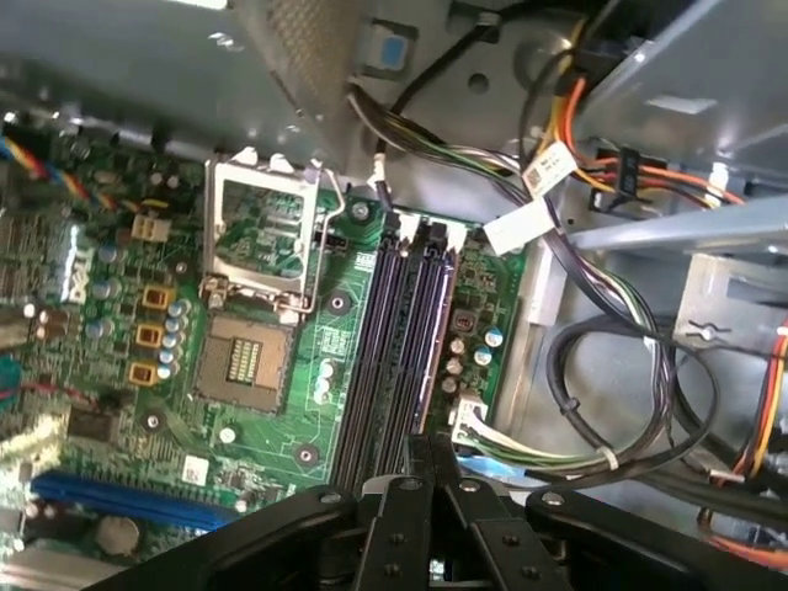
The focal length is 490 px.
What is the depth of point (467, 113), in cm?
22.8
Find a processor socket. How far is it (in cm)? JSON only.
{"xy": [254, 358], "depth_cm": 22.7}
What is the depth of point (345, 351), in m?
0.23
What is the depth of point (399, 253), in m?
0.22
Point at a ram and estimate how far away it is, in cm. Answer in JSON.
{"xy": [432, 331], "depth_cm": 22.1}
